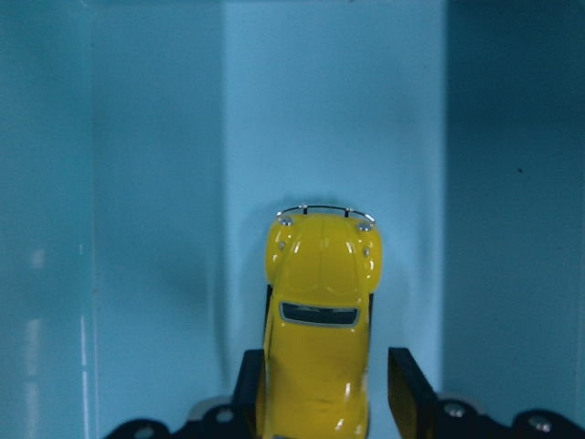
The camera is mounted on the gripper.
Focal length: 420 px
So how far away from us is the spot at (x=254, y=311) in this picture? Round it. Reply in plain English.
Its depth is about 19 centimetres.
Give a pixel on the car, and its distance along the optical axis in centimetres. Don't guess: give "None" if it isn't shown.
(x=320, y=311), 15 centimetres
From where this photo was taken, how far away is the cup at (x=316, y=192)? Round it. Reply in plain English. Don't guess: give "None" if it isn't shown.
None
